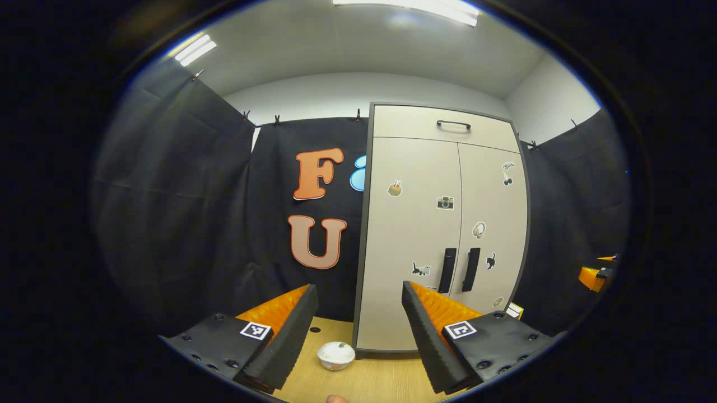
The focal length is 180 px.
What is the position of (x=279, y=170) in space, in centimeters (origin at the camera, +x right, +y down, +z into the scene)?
(-50.1, -25.0, 106.9)

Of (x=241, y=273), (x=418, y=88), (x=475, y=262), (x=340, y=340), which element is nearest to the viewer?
(x=475, y=262)

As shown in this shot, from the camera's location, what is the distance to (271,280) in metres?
0.979

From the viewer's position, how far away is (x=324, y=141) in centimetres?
104.7

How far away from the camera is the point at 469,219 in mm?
411

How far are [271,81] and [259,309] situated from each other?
294.3 centimetres

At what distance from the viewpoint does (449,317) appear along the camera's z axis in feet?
0.260

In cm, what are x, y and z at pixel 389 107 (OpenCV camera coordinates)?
(11.0, -37.0, 51.3)

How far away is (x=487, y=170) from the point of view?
1.318 feet

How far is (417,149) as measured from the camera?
1.565 feet

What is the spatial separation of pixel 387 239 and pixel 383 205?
10.6cm

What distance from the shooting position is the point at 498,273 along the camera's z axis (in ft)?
1.175

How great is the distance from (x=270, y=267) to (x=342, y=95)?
1960 mm

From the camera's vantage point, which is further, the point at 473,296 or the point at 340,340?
the point at 340,340

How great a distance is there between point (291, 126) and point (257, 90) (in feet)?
5.506

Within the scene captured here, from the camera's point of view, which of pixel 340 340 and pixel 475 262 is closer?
pixel 475 262

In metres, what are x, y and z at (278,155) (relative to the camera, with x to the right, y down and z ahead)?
(-0.521, -0.374, 1.082)

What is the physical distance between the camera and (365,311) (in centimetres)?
46.2

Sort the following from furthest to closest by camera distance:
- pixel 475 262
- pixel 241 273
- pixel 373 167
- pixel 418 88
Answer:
pixel 418 88 > pixel 241 273 > pixel 373 167 > pixel 475 262

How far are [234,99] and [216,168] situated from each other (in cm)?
214.9

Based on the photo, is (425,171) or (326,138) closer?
(425,171)

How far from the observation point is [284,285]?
0.985m

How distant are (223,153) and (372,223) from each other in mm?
959
